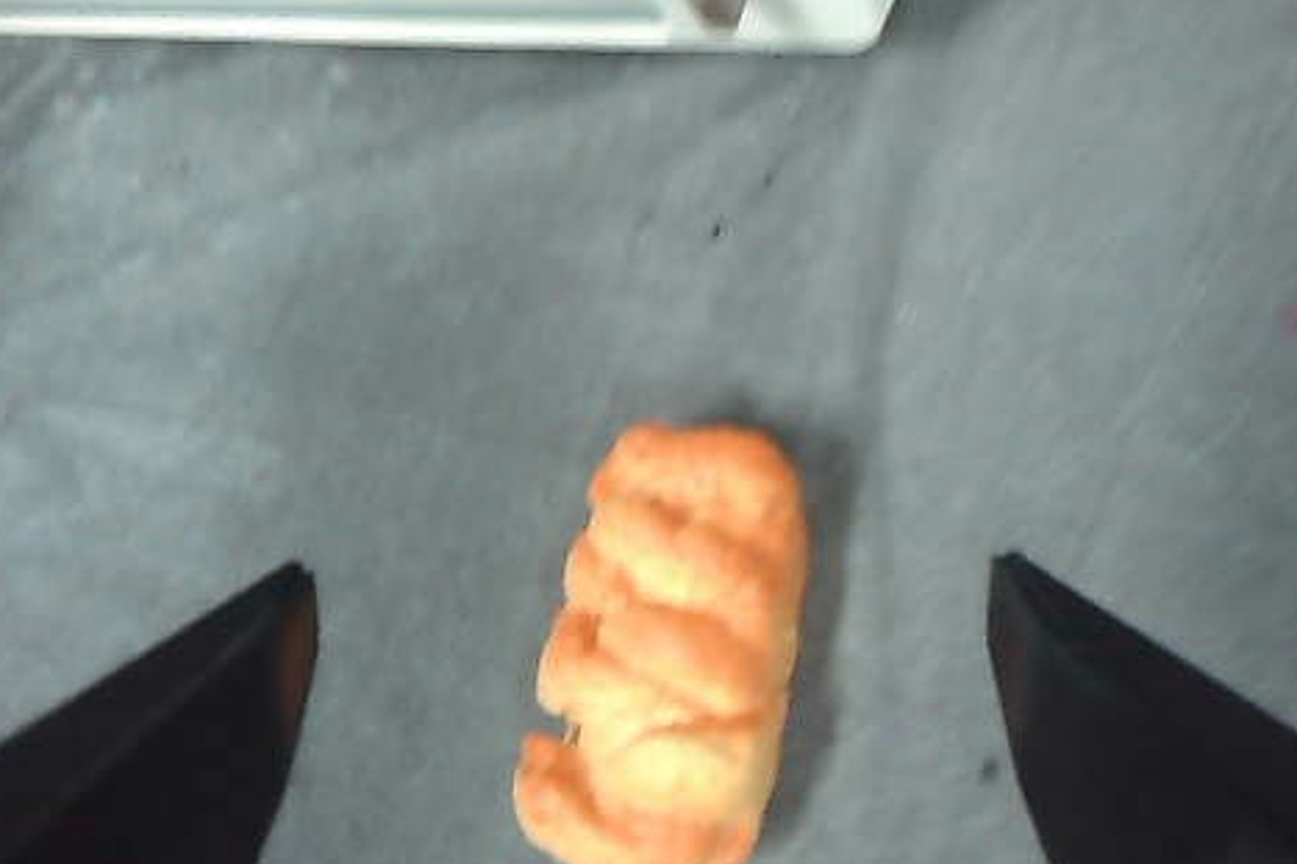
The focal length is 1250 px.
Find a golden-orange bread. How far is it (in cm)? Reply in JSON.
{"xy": [667, 657], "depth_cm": 28.1}
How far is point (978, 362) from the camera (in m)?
0.326
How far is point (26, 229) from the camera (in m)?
0.473
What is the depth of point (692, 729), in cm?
27.6
